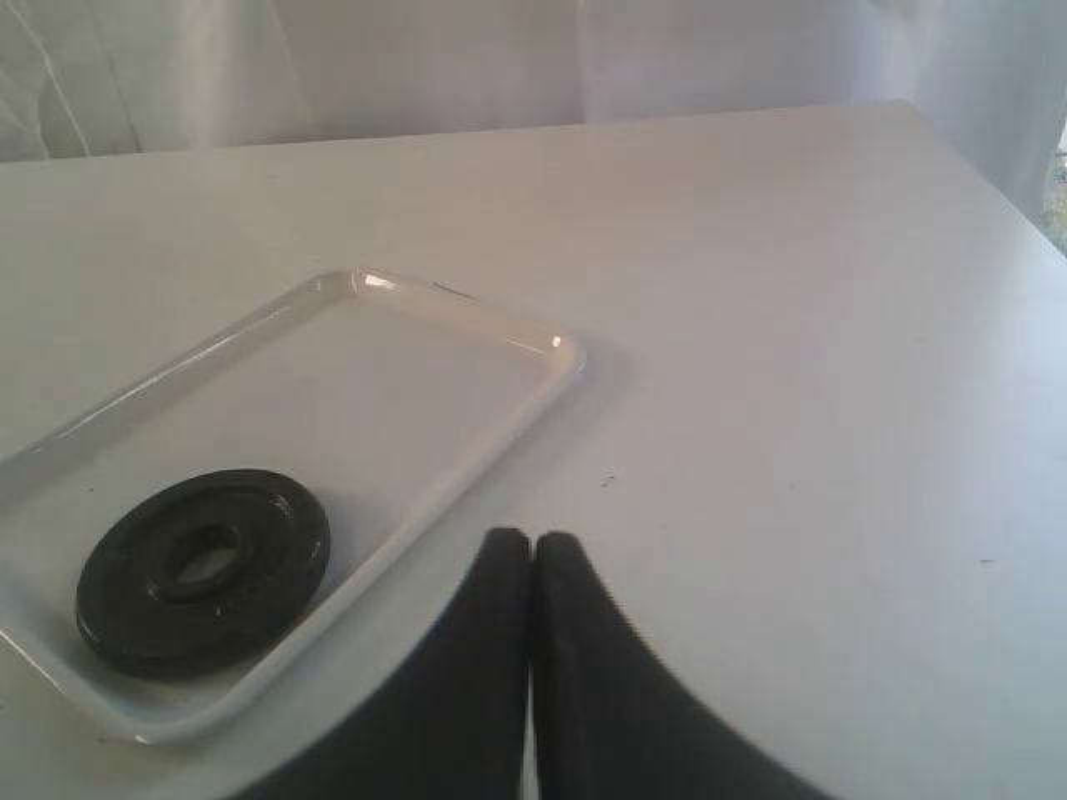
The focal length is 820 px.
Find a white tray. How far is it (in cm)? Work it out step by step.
Location: (379, 390)
Endpoints: (40, 669), (424, 285)
Apparent size = sqrt((424 - 40)**2 + (669 - 285)**2) = 543 px
Real size ~ 28.7 cm
Distance from the camera = focal length * real size / apparent size = 820 * 28.7 / 543 = 43.3 cm
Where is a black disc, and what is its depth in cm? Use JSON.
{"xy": [157, 620], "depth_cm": 30.8}
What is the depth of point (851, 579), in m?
0.314
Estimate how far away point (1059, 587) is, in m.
0.301
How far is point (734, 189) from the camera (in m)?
0.596
